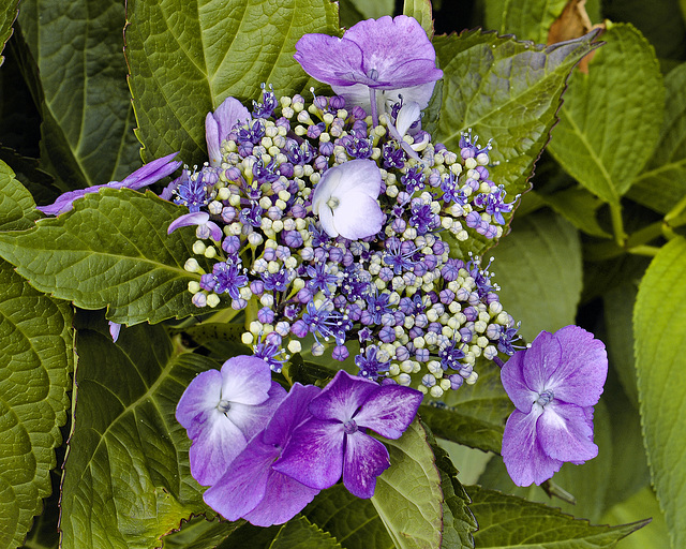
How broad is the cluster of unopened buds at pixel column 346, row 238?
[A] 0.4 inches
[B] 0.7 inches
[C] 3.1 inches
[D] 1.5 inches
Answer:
[C]
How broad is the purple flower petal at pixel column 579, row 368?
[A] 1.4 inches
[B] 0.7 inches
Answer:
[B]
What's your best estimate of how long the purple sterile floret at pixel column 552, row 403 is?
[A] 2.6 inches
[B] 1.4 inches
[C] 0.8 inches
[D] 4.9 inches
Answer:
[B]
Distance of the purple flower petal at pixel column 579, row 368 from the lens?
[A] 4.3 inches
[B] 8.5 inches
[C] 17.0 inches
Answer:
[B]
